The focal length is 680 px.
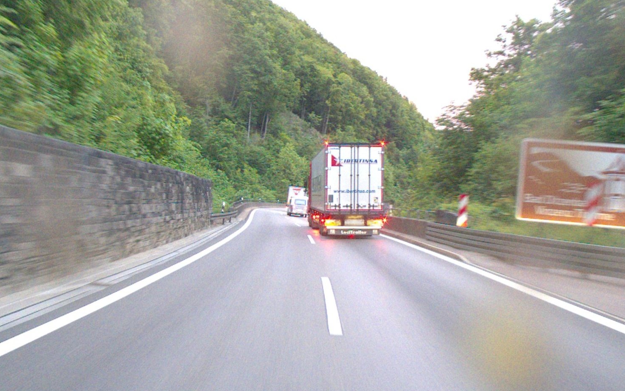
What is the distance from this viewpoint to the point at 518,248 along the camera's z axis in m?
18.1

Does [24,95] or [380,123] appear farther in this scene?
[380,123]

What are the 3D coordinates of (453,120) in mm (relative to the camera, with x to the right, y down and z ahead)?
(9475, -4778, 45484)

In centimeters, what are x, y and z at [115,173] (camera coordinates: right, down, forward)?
(-488, -52, 1711)

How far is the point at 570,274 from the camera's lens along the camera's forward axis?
55.6 feet

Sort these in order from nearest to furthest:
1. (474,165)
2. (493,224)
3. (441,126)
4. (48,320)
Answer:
(48,320) < (493,224) < (474,165) < (441,126)

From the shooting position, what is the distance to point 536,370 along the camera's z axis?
6.39m

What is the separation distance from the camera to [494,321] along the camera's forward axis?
915cm

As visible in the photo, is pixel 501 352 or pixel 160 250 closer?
pixel 501 352

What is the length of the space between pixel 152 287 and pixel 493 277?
7134mm

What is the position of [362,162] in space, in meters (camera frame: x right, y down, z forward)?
(2.07, -1.29, 28.31)

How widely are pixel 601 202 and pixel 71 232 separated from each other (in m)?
14.2

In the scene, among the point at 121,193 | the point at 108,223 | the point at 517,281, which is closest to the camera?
the point at 517,281

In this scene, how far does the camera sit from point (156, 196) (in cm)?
2197

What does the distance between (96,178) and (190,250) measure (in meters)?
7.44

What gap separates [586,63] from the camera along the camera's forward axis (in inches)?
1563

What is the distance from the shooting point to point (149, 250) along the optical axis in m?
20.6

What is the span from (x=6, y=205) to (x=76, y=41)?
1909 centimetres

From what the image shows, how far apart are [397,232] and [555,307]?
2430 cm

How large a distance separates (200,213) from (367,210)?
873cm

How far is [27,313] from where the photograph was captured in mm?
9746

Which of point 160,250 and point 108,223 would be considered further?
point 160,250

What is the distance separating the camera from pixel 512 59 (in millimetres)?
66652
